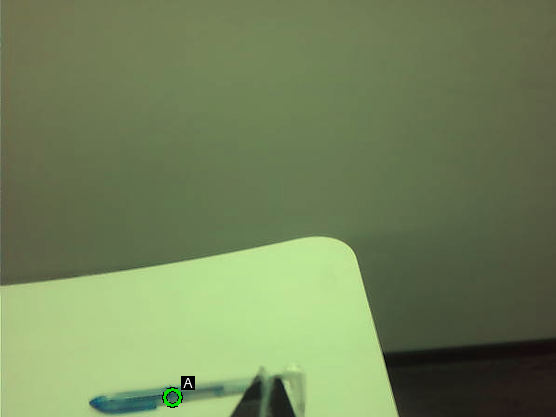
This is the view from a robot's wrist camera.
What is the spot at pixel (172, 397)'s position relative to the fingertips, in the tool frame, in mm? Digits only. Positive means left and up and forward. (+97, -210, +148)
